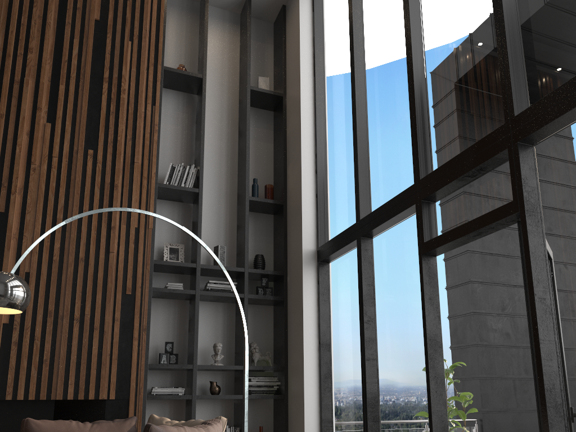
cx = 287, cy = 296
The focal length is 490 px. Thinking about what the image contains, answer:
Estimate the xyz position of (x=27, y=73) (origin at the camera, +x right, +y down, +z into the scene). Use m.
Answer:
(-2.44, -2.08, 4.60)

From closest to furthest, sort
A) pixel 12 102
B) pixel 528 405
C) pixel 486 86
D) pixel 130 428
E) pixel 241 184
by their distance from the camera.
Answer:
pixel 486 86 → pixel 130 428 → pixel 12 102 → pixel 241 184 → pixel 528 405

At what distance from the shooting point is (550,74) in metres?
2.63

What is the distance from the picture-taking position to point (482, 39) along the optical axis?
124 inches

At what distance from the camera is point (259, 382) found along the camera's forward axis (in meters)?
5.08

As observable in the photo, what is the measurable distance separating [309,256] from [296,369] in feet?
3.79

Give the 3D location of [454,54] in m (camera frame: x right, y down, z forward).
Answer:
(1.15, -1.66, 3.40)

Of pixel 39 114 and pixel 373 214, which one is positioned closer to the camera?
pixel 373 214

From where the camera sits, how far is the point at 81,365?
4.30 m

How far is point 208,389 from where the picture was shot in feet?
16.9

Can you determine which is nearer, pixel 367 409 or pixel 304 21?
pixel 367 409

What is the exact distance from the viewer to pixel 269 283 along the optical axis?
5639 mm

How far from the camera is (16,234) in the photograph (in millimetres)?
4313

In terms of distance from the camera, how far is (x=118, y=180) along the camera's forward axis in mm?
4700

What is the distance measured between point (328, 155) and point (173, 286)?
6.97 feet

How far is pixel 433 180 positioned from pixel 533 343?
132 centimetres

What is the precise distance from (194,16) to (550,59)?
4.68 metres

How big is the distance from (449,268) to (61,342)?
5.07m

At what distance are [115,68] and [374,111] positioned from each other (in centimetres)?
266

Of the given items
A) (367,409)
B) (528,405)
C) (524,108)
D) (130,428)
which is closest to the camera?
(524,108)

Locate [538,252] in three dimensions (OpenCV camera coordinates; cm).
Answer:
(131, -23, 257)

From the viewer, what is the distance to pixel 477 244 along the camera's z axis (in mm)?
6674

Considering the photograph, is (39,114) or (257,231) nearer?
(39,114)
